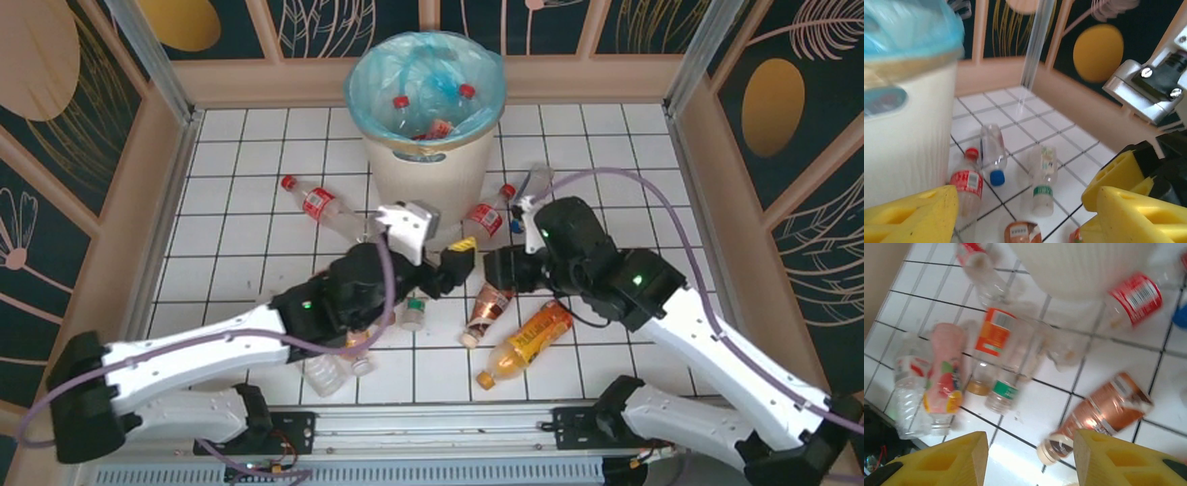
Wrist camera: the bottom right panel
How far left or right should I steer the arm to line up with the green-label bottle located at 1002,390? Measure in centimeters. Format: JSON Use signs: + is left.

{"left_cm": 3.7}

Is the pink bottle located at 945,379 left or right of the robot hand? Format: JSON

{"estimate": "left"}

In gripper-forward terms, how far away is the green-label bottle located at 1002,390 from the tips? Measure in centimeters. Format: JSON

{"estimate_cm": 19.3}

Check: the brown bottle located at 1101,415 lies to the left of the end effector? Format: JSON

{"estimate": false}

